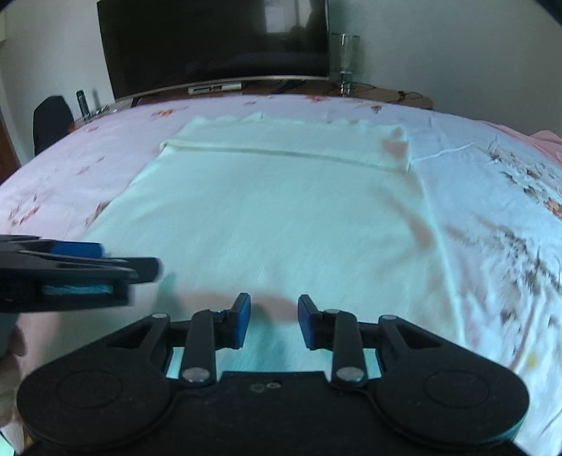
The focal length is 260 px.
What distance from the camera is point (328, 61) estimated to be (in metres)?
0.878

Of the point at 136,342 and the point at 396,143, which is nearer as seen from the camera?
the point at 136,342

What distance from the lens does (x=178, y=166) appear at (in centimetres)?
33.4

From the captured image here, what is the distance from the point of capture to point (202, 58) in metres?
0.962

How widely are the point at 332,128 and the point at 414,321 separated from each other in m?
0.349

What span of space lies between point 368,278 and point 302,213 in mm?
92

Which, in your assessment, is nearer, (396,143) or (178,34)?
(396,143)

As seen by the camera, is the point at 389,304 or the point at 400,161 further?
the point at 400,161

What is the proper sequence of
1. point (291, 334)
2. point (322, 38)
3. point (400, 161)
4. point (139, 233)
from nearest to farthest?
1. point (291, 334)
2. point (139, 233)
3. point (400, 161)
4. point (322, 38)

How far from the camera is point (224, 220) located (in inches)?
9.58

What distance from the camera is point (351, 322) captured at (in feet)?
0.285

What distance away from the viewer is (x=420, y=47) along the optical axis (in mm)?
879

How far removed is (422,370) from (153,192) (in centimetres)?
31.5

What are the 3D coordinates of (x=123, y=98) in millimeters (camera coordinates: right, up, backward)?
(-868, 796, -1146)

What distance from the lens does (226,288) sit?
0.186 m

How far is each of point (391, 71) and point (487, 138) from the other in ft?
2.700

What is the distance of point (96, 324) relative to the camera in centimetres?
15.9

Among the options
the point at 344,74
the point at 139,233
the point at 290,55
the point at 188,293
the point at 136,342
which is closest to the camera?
the point at 136,342

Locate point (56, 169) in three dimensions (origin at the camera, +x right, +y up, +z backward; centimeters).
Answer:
(-48.5, 15.1, -40.8)

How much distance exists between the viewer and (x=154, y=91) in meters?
1.106

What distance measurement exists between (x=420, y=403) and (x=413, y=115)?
641 mm

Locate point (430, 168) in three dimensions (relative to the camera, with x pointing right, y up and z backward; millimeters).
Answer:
(221, 101, -321)

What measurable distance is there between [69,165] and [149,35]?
977 millimetres
